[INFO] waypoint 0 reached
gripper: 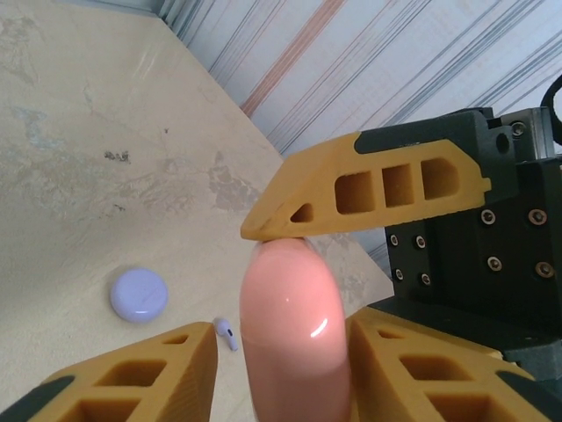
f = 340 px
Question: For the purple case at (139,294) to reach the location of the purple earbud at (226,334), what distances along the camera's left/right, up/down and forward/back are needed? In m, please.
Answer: right by 0.068 meters; down by 0.053 meters; forward by 0.052 meters

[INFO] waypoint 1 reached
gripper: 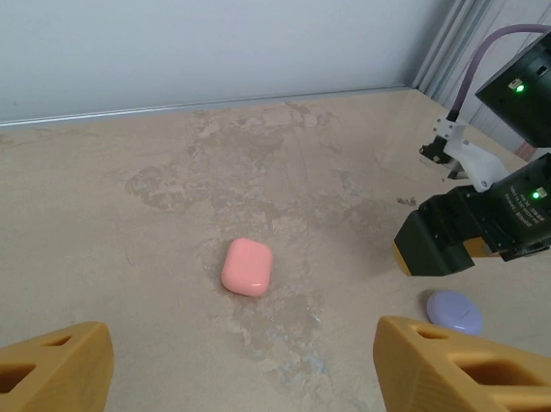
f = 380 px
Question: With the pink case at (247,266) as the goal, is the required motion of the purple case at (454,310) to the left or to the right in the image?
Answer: left

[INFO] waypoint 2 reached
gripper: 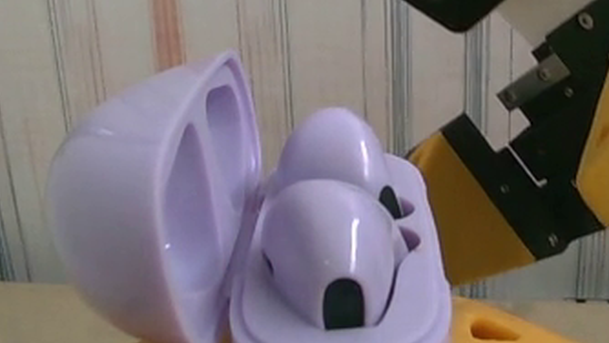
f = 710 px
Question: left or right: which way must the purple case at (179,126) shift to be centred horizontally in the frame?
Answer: right

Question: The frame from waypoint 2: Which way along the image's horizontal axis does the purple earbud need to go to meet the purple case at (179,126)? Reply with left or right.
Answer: left

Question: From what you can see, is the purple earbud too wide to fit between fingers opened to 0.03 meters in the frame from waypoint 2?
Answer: no

